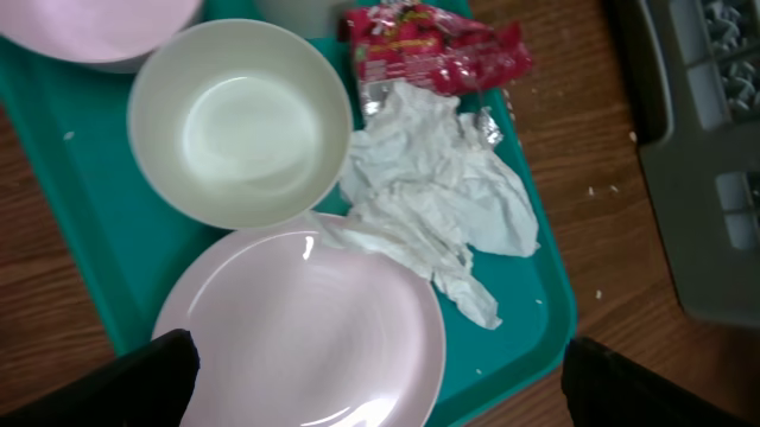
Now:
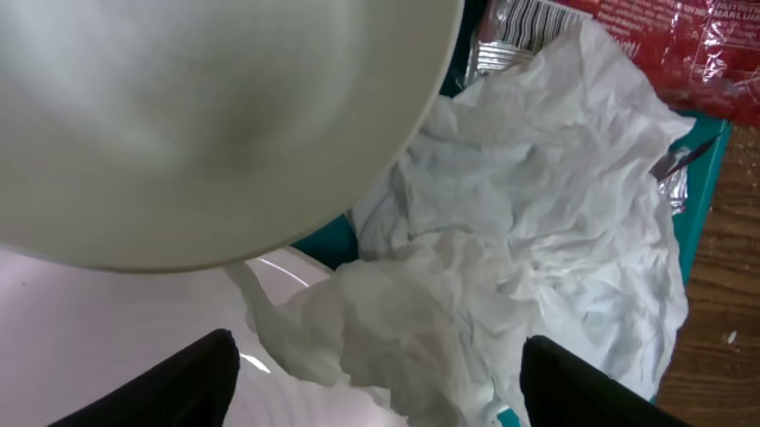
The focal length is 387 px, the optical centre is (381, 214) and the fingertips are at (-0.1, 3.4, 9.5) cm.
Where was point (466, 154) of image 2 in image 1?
[381, 149]
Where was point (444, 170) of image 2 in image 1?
[376, 158]
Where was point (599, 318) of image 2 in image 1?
[485, 198]
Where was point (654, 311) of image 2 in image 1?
[504, 181]
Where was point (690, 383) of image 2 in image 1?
[585, 227]
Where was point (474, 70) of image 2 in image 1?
[367, 116]
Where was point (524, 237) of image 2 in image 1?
[426, 173]
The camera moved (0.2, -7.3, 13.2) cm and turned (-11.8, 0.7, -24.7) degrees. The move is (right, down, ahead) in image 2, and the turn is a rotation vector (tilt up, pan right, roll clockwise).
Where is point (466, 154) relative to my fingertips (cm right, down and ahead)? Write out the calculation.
In image 1: (381, 149)
Lens distortion: small
Corrected for the turn = (381, 149) rotated by (11.8, -0.7, 24.7) degrees = (423, 71)
Parallax in y = 71 − 154 = -83 px
Pixels from centre = 71 − 214 = -143 px
Depth = (focal length × move down − pixels from centre × move ahead) ÷ parallax = (387 × (-7.3) − (-143) × 13.2) ÷ (-83) = (-2825.1 − (-1887.6)) ÷ (-83) = -937.5 ÷ (-83) = 11.3 cm
Right of the camera = (x − centre x) × depth ÷ focal length = (466 − 381) × 11.3 ÷ 387 = 2.5 cm
Down from the camera = (y − centre y) × depth ÷ focal length = (154 − 214) × 11.3 ÷ 387 = -1.8 cm
Offset = (right, down, depth) − fingertips = (2.5, -1.8, 11.3) − (-0.1, 3.4, 9.5) = (2.6, -5.2, 1.8) cm
Between the fingers? no
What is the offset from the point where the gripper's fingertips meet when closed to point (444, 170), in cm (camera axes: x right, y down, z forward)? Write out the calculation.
In image 1: (376, 158)
Lens distortion: small
Corrected for the turn = (376, 158) rotated by (11.8, -0.7, 24.7) degrees = (414, 78)
Parallax in y = 78 − 170 = -92 px
Pixels from centre = 78 − 214 = -136 px
Depth = (focal length × move down − pixels from centre × move ahead) ÷ parallax = (387 × (-7.3) − (-136) × 13.2) ÷ (-92) = (-2825.1 − (-1795.2)) ÷ (-92) = -1029.9 ÷ (-92) = 11.2 cm
Right of the camera = (x − centre x) × depth ÷ focal length = (444 − 381) × 11.2 ÷ 387 = 1.8 cm
Down from the camera = (y − centre y) × depth ÷ focal length = (170 − 214) × 11.2 ÷ 387 = -1.3 cm
Offset = (right, down, depth) − fingertips = (1.8, -1.3, 11.2) − (-0.1, 3.4, 9.5) = (1.9, -4.7, 1.7) cm
Between the fingers? no
